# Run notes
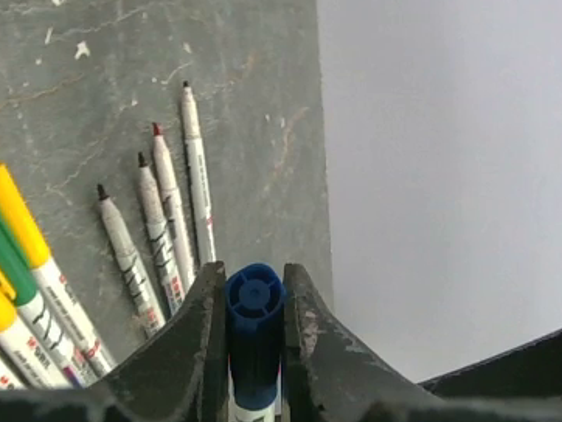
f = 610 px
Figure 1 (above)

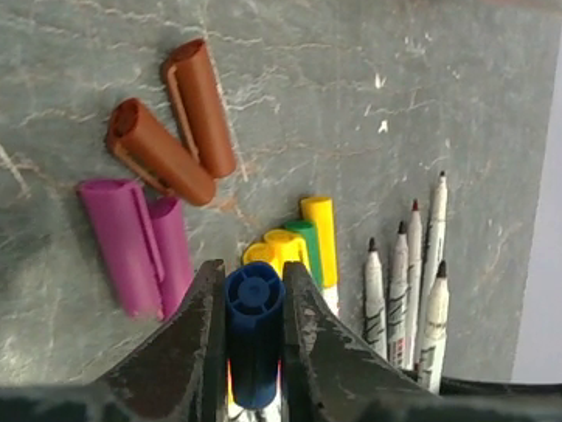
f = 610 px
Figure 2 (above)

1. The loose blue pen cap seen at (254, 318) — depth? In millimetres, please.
117 mm
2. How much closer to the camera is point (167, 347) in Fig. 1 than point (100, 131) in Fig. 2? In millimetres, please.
64 mm
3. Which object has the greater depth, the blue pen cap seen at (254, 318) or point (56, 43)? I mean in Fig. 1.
point (56, 43)
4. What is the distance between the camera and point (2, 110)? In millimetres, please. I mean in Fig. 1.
206 mm
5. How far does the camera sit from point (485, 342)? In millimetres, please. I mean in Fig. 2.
582 mm
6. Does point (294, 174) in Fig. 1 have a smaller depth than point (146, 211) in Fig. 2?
no
